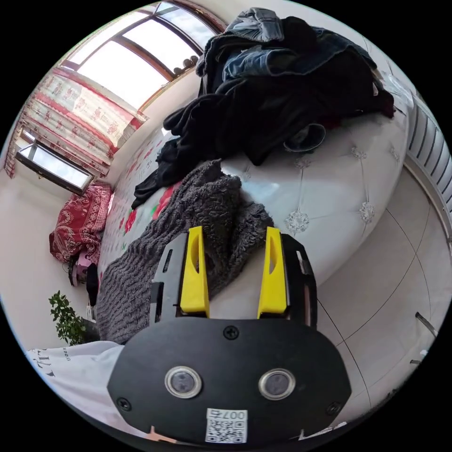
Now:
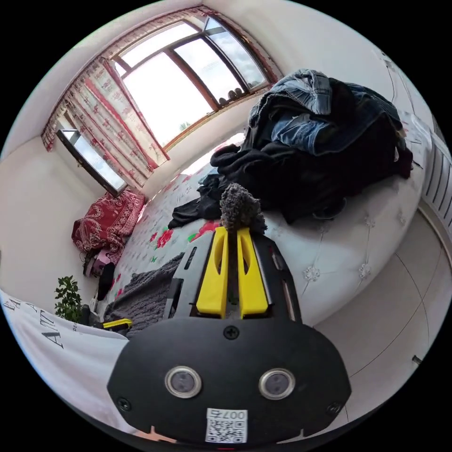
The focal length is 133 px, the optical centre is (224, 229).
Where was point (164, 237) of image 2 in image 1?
[130, 219]
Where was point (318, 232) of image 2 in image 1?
[297, 168]
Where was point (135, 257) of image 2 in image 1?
[110, 250]
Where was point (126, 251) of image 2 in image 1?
[103, 246]
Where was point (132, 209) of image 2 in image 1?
[100, 203]
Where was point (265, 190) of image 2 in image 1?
[220, 131]
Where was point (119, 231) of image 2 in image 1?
[92, 228]
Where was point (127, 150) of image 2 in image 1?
[84, 144]
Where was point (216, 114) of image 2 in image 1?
[171, 83]
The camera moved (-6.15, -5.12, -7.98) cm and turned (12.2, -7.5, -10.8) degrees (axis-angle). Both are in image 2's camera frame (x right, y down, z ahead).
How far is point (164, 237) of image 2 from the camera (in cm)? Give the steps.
Same point in image 1: (130, 219)
Lens distortion: too large to triangulate
Depth by eye: about 83.0 cm
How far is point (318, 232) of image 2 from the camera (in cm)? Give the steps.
Same point in image 1: (297, 168)
Lens distortion: too large to triangulate
Depth by eye: about 32.0 cm
